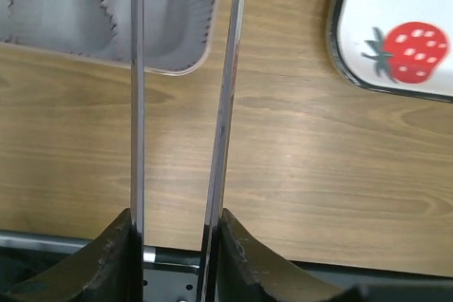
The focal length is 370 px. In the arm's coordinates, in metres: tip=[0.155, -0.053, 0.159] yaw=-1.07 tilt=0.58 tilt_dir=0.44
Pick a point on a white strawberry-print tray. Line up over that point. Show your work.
White strawberry-print tray: at (406, 35)
Going straight down, the gripper lands at: (170, 137)
Error right in the image ~ 0.177 m
Error up in the image ~ 0.076 m
Image right, in the arm's axes = (cos(yaw), sin(yaw)) = (cos(-1.07), sin(-1.07)) = (0.480, -0.877)
Image up, in the arm's axes = (-sin(yaw), cos(yaw)) = (0.877, 0.480)
Move = error right * image right + error up * image up = 0.177 * (0.480, -0.877) + 0.076 * (0.877, 0.480) = (0.152, -0.119) m
Goal = tip + move = (0.155, -0.053) + (0.152, -0.119) = (0.307, -0.172) m
Length of the move = sqrt(0.152**2 + (-0.119)**2) = 0.193 m
Already lined up (within 0.02 m)? 0.193 >= 0.02, so no
